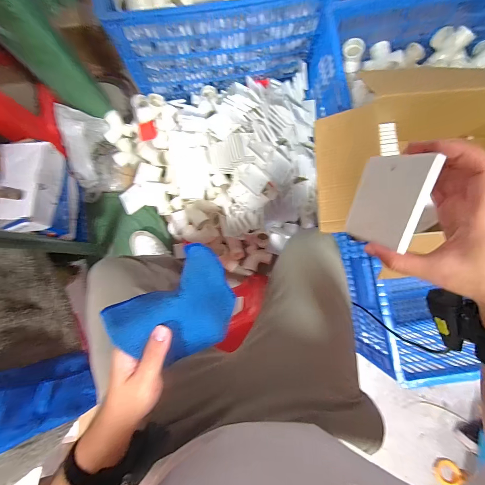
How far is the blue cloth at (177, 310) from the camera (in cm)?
33.2
